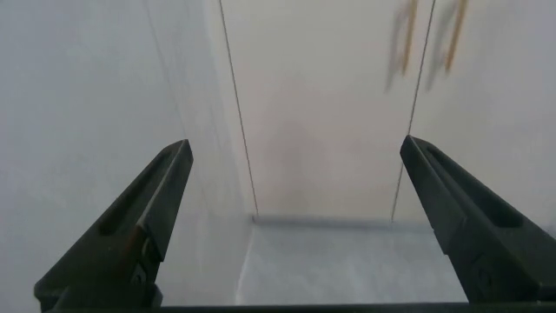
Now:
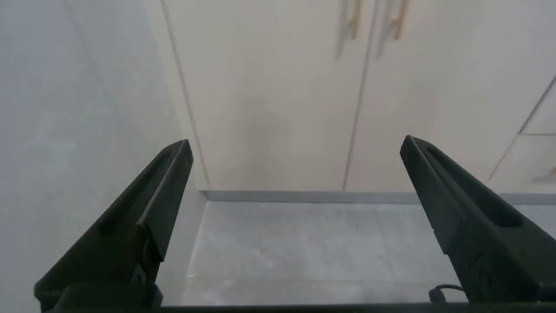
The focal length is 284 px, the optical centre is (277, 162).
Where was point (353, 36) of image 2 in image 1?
[403, 73]
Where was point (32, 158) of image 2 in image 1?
[125, 188]
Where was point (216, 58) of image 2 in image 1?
[271, 95]
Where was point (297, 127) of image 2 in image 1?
[345, 157]
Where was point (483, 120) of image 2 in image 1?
[544, 151]
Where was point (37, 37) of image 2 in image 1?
[135, 86]
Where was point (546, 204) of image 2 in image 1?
out of view
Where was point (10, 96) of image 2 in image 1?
[115, 136]
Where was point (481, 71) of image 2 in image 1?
[540, 102]
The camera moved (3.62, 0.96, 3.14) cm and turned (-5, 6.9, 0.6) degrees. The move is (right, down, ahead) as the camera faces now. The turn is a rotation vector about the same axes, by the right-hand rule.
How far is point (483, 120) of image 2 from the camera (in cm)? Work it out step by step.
In image 1: (544, 151)
Lens distortion: too large to triangulate
Depth by eye ~ 67.0 cm
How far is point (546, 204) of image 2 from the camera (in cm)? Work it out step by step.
In image 1: out of view, so can't triangulate
Depth by eye ~ 92.0 cm
